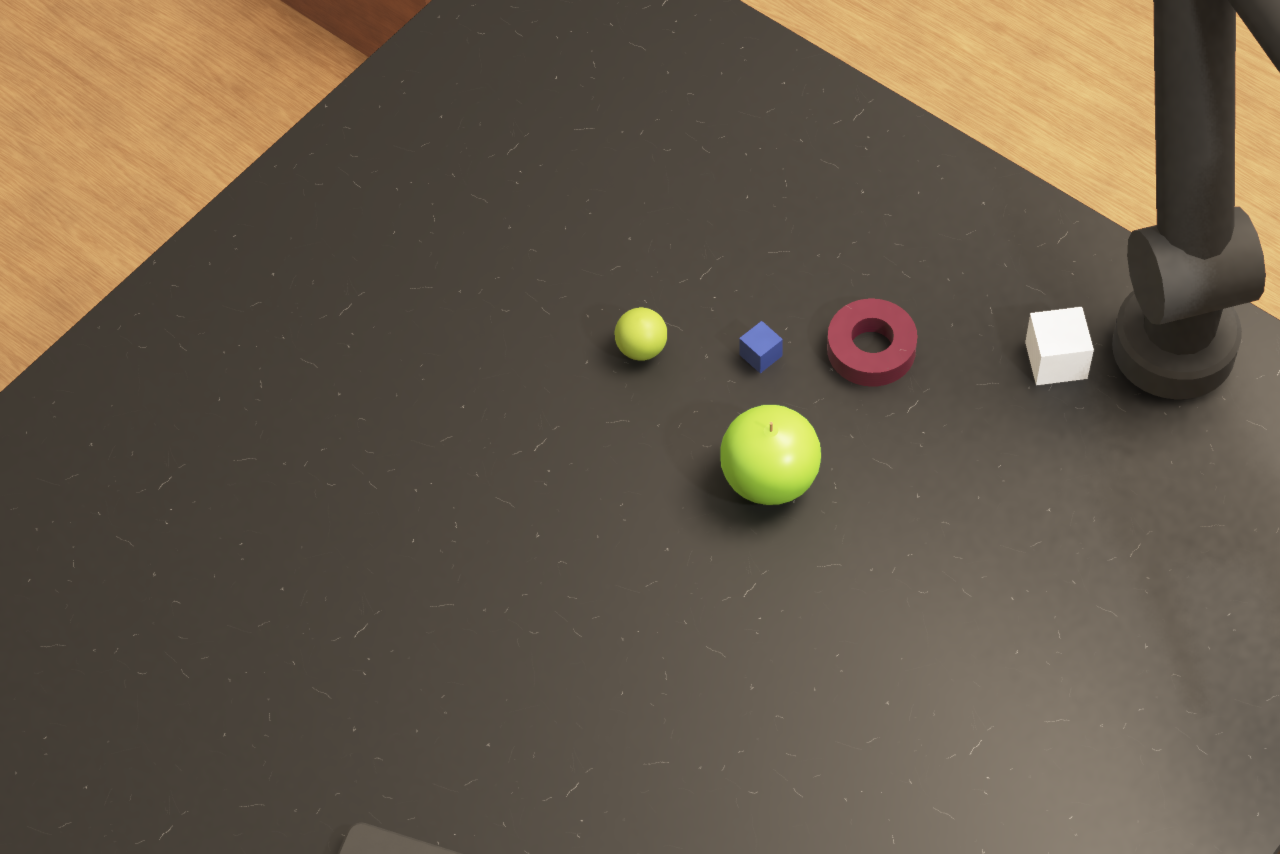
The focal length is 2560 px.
the surface at column 1135, row 353 depth ... 1.89 meters.
the surface at column 1276, row 311 or the surface at column 425, row 32 nearer camera ... The surface at column 425, row 32.
nearer the camera, the surface at column 1240, row 43 or the surface at column 1167, row 327 ... The surface at column 1167, row 327.
the ball at column 641, row 334 depth estimate ... 1.91 meters.
depth at the cube at column 760, row 347 ... 1.92 meters.
the surface at column 445, row 24 camera distance ... 2.12 meters.
camera depth of the surface at column 357, row 824 ... 1.74 meters.
